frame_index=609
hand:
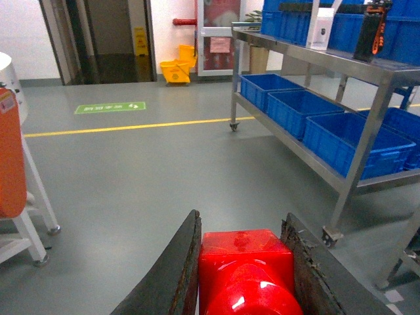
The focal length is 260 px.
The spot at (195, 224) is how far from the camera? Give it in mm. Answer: 87 millimeters.
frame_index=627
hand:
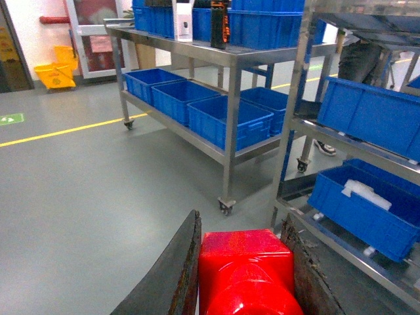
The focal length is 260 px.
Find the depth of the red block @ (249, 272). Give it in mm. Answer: 79 millimeters.
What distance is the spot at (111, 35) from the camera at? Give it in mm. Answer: 2132 millimeters.
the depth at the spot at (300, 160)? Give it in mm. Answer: 1948 millimeters.
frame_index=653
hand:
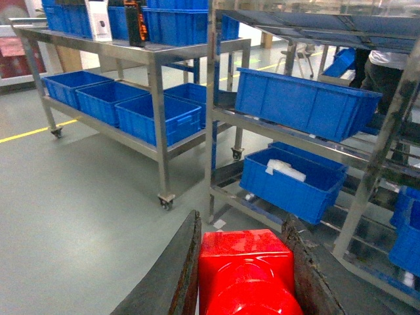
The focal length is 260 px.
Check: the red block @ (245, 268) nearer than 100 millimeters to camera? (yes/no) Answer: Yes.
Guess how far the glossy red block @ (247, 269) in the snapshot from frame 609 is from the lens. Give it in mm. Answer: 80 millimeters.
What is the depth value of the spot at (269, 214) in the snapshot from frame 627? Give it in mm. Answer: 1341 millimeters.
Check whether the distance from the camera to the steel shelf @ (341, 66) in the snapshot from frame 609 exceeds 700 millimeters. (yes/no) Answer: Yes.
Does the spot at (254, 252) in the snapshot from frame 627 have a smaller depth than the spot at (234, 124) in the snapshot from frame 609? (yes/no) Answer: Yes.
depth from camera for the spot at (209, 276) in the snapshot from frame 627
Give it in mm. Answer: 84 millimeters.
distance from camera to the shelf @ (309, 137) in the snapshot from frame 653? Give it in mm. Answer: 929 millimeters.
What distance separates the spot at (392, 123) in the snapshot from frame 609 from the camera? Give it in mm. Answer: 1680 millimeters.
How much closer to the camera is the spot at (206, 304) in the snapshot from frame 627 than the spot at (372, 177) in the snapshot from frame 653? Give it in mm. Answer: 736 millimeters.
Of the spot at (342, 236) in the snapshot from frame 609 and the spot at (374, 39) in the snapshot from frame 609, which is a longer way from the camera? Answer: The spot at (342, 236) in the snapshot from frame 609.
